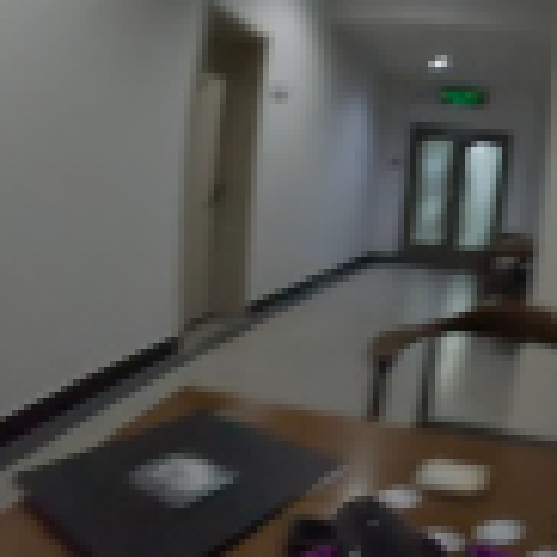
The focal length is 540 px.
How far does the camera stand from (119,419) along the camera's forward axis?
237.7 cm

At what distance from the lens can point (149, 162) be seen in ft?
8.920

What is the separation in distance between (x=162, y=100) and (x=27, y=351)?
1409 millimetres

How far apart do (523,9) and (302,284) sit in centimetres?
330.6

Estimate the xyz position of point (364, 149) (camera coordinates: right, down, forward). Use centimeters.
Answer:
(100.0, -160.6, 646.8)

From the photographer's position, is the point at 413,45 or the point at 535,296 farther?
the point at 413,45

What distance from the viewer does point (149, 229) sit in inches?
112.21

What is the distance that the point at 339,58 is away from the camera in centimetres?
494.9

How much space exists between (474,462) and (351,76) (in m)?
5.420

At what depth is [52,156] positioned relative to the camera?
6.761ft

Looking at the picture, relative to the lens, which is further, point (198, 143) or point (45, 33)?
point (198, 143)

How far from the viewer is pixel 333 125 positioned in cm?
523.2

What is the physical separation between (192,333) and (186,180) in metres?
1.172

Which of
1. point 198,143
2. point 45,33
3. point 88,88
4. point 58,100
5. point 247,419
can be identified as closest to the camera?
point 247,419

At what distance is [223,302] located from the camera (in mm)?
4056

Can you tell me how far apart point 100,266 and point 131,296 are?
0.321 metres

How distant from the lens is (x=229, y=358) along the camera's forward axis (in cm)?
334.9

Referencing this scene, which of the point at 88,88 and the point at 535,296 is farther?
the point at 88,88

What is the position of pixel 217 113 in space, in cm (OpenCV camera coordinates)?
(-47.1, -116.3, 366.0)

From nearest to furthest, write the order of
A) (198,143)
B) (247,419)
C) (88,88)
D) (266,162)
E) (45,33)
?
(247,419) → (45,33) → (88,88) → (198,143) → (266,162)

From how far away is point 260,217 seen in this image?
13.540 ft

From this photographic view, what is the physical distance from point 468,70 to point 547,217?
4887mm

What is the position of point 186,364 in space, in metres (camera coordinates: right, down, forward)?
(-0.568, 0.498, 3.196)
